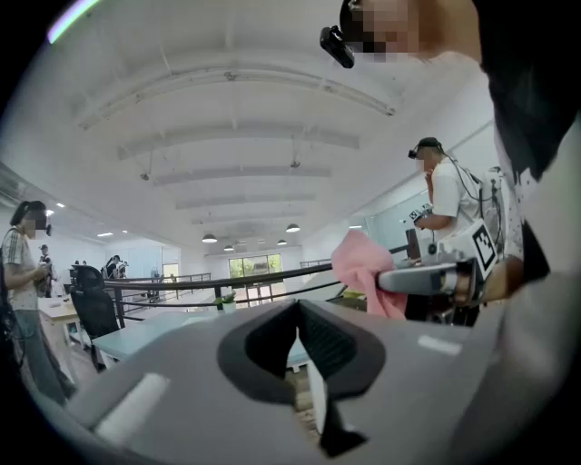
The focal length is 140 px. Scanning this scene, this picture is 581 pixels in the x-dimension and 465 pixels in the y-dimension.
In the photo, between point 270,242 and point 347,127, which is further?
point 270,242

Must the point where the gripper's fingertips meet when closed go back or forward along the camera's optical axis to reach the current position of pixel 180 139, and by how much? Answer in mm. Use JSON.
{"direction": "forward", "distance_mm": 1932}

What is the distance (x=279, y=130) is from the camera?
2483 mm

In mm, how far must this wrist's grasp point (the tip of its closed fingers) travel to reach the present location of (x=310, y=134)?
3399

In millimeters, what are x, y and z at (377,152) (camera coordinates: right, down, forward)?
(2203, -2127, 3018)

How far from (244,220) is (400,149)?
19.912 feet

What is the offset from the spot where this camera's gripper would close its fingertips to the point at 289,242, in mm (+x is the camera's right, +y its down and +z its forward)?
(-254, 477, 6415)

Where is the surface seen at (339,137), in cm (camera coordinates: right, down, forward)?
(105.8, -223.6, 278.5)

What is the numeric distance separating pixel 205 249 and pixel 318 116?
696.5 centimetres

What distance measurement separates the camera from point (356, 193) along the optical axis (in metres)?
3.843

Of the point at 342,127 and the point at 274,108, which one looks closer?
the point at 274,108

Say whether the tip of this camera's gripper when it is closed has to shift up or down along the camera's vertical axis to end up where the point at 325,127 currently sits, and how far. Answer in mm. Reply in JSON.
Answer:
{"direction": "up", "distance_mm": 2361}

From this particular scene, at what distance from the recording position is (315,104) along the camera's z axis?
2.040 m

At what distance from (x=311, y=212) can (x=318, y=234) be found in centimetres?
103.6

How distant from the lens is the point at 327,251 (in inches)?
202.21

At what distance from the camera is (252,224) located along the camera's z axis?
20.733 feet

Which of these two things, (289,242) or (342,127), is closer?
(342,127)

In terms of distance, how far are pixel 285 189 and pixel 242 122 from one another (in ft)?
9.348

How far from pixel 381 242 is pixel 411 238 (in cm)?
251.1

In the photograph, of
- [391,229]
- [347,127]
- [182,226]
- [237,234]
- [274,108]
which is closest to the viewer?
[274,108]

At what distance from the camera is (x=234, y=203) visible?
494.2cm

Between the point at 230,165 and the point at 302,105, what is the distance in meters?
2.508

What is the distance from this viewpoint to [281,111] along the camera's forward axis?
2.144 meters

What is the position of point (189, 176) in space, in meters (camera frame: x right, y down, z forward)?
(-3.165, -1.670, 3.376)

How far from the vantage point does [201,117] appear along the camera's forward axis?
6.101ft

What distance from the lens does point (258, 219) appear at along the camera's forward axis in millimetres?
6023

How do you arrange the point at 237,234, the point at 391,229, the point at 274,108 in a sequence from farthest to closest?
1. the point at 237,234
2. the point at 391,229
3. the point at 274,108
